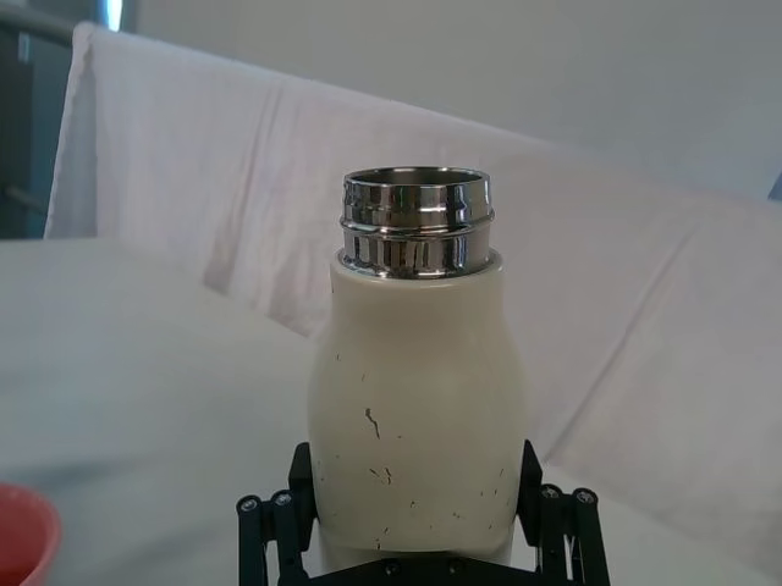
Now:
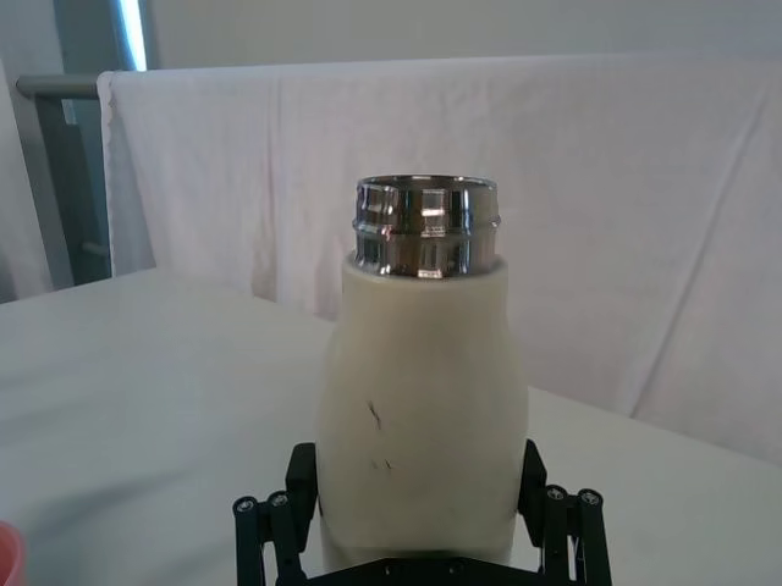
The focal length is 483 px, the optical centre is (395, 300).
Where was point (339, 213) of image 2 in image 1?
[313, 225]
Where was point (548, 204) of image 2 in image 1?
[510, 263]
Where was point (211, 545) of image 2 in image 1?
[183, 533]
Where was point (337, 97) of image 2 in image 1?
[335, 119]
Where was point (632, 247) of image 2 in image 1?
[573, 315]
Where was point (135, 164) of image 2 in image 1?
[98, 124]
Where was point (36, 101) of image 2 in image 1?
out of view
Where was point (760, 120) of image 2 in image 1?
[689, 236]
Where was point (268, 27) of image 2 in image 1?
[264, 23]
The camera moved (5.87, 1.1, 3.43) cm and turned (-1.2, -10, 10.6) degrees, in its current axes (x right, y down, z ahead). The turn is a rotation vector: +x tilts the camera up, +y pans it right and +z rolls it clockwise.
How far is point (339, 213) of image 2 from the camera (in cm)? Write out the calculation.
Match in image 1: (313, 225)
Lens distortion: small
Corrected for the turn = (313, 225) rotated by (1.2, 10, -10.6) degrees = (384, 224)
Shift in x = 384 - 339 = 45 px
Pixels from centre = 384 - 395 = -11 px
Depth = (focal length * move right - pixels from centre * move ahead) / shift = (483 * 5.87 - (-11) * 3.43) / 45 = (2835.21 - (-37.73)) / 45 = 2872.94 / 45 = 63.8 cm
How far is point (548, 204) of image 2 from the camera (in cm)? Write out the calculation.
Match in image 1: (510, 263)
Lens distortion: small
Corrected for the turn = (510, 263) rotated by (1.2, 10, -10.6) degrees = (593, 220)
Shift in x = 593 - 548 = 45 px
Pixels from centre = 593 - 395 = 198 px
Depth = (focal length * move right - pixels from centre * move ahead) / shift = (483 * 5.87 - 198 * 3.43) / 45 = (2835.21 - 679.14) / 45 = 2156.07 / 45 = 47.9 cm
